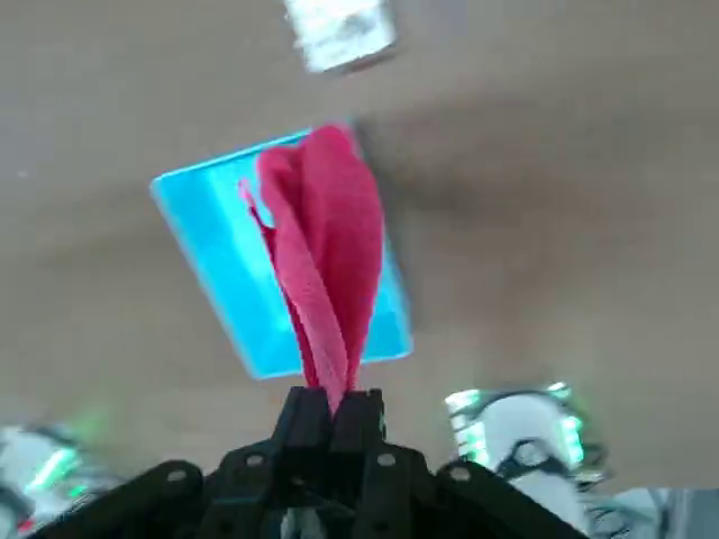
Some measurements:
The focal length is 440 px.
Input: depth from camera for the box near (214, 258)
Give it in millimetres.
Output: 609 mm
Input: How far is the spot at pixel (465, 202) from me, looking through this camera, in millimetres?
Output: 587 mm
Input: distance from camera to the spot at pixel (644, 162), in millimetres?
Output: 532 mm
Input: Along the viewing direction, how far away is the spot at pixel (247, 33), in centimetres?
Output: 51.8 cm
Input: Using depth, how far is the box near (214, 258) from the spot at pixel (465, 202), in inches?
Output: 14.0 in
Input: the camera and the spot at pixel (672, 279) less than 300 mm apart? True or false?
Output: false
